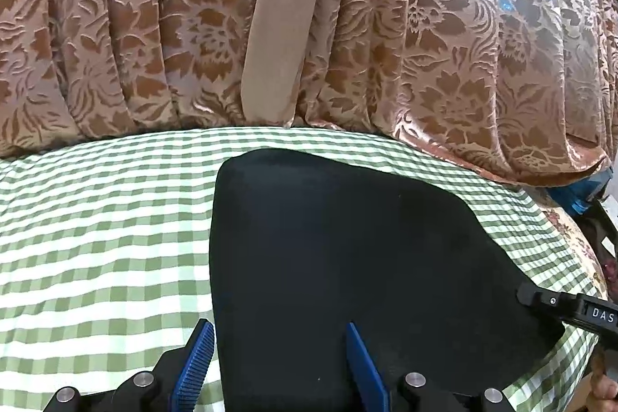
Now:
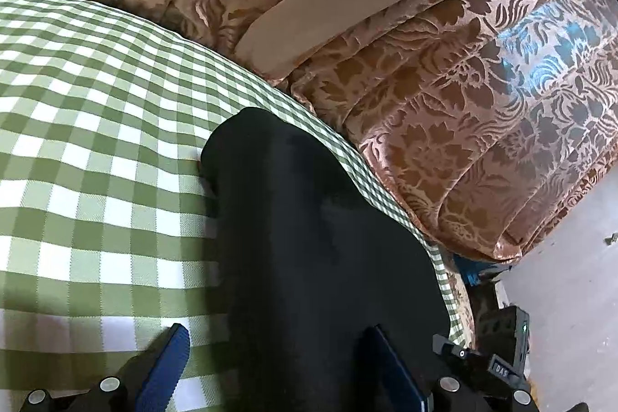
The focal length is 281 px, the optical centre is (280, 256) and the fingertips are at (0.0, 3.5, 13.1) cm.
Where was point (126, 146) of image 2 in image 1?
[169, 234]
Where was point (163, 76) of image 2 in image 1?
[190, 165]
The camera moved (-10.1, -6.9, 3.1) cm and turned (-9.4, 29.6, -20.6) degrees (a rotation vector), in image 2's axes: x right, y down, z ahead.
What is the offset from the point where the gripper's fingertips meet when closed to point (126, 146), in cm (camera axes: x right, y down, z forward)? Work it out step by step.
Match in image 1: (169, 234)
Lens distortion: too large to triangulate
Depth ≈ 13.6 cm
Right of the camera ≈ -9.0 cm
Down from the camera ≈ -6.4 cm
From the fingertips = (right, down, depth) - fingertips = (-9.0, -6.4, 13.6) - (0.0, 3.5, 13.1) = (-9.0, -9.9, 0.5) cm
Would closing now pinch that exact spot? no
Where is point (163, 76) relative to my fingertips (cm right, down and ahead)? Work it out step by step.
Match in image 1: (190, 165)
Lens distortion: too large to triangulate
Depth ≈ 19.0 cm
Right of the camera ≈ -10.2 cm
Down from the camera ≈ -15.6 cm
From the fingertips = (right, down, depth) - fingertips = (-10.2, -15.6, 19.0) - (0.0, 3.5, 13.1) = (-10.2, -19.1, 5.9) cm
Would closing now pinch that exact spot? no
